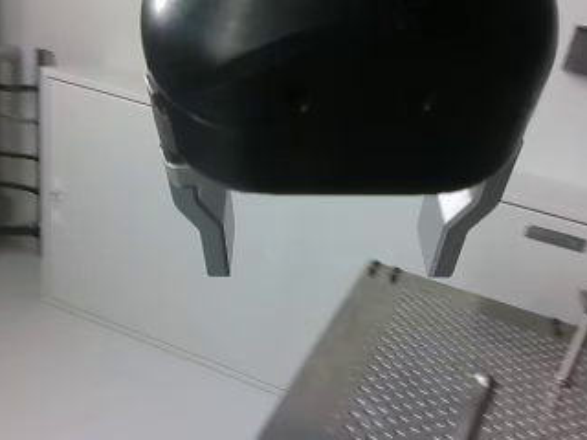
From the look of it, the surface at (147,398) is 1.4 m from the camera.
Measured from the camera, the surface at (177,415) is 1.4 m away.
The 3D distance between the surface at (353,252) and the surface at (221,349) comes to 0.5 m.
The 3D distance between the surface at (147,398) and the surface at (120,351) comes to 0.2 m.
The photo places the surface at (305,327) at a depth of 1.4 m.
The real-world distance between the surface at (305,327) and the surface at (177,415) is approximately 0.4 m.
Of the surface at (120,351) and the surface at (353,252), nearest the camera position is the surface at (353,252).
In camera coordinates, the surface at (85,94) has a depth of 1.4 m.
